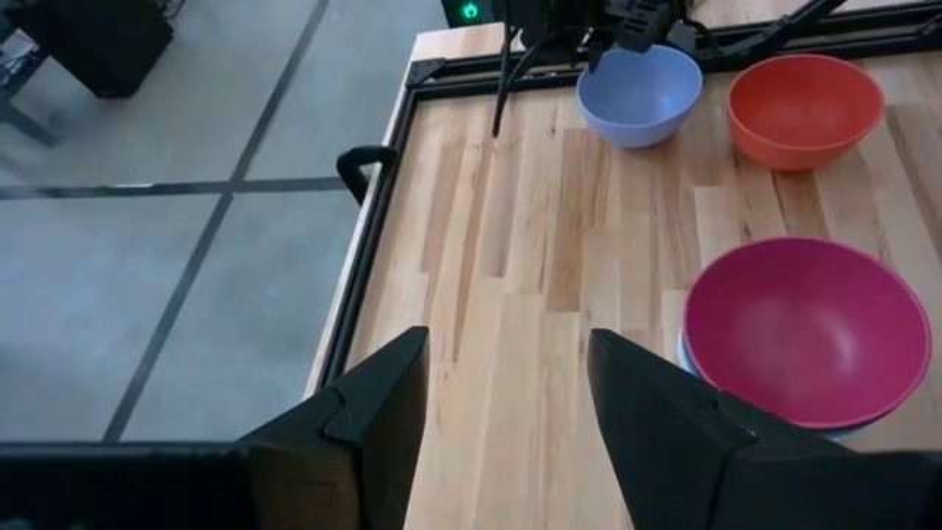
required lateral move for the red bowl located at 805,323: right
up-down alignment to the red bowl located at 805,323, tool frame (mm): down by 123
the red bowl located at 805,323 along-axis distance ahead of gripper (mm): 264
